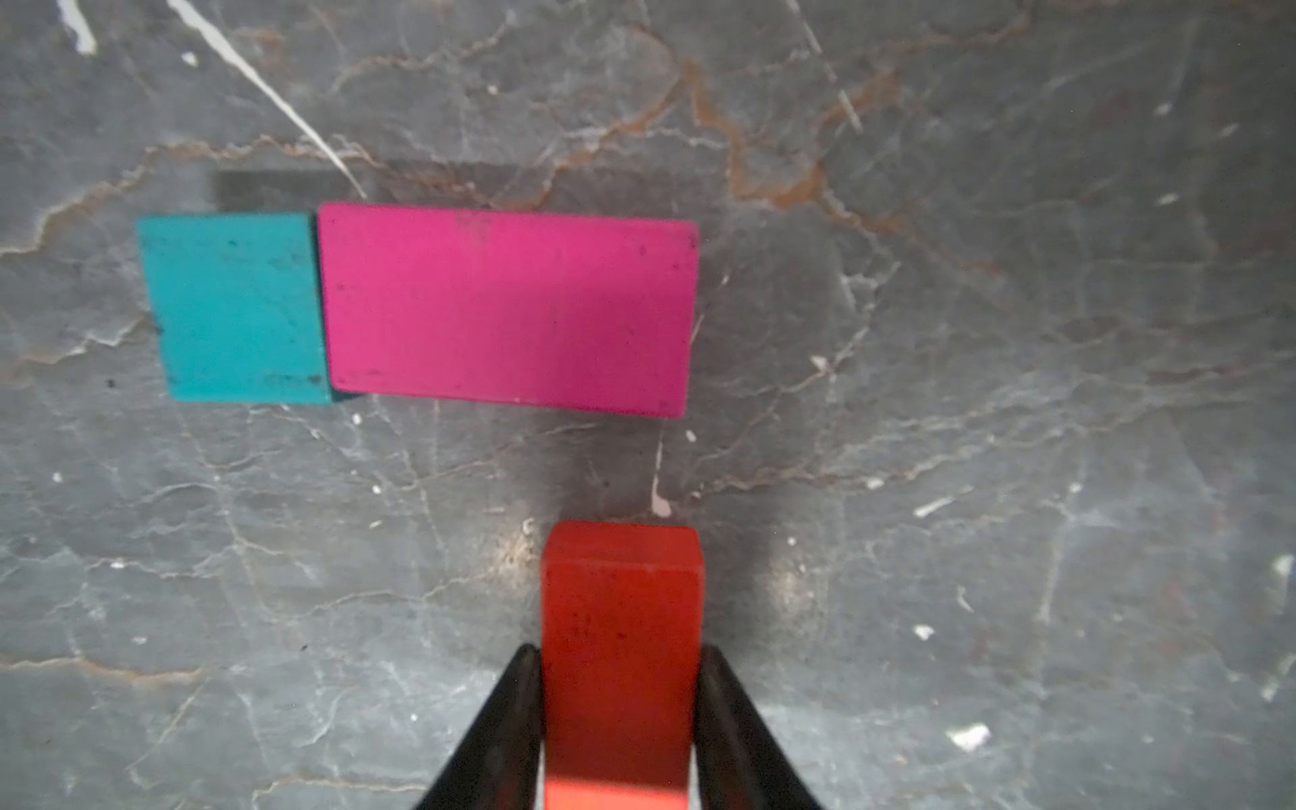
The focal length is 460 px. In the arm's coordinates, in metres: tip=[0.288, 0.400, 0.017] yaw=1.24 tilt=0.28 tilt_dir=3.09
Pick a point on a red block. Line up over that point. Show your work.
Red block: at (622, 630)
Going straight down, the gripper lands at: (631, 665)
Offset right in the picture ≈ 0.000 m
Offset up in the picture ≈ 0.017 m
Picture right, in the arm's axes = (cos(yaw), sin(yaw)) = (cos(1.24), sin(1.24)) = (0.325, 0.946)
Picture up, in the arm's axes = (-sin(yaw), cos(yaw)) = (-0.946, 0.325)
Move = offset right × picture right + offset up × picture up = 0.000 × (0.325, 0.946) + 0.017 × (-0.946, 0.325) = (-0.016, 0.006) m
Goal = tip + move = (0.288, 0.400) + (-0.016, 0.006) = (0.272, 0.406) m
Length of the move = √((-0.016)² + 0.006²) = 0.017 m
Lined up to begin with (within 0.02 m)? 0.017 < 0.02, so yes
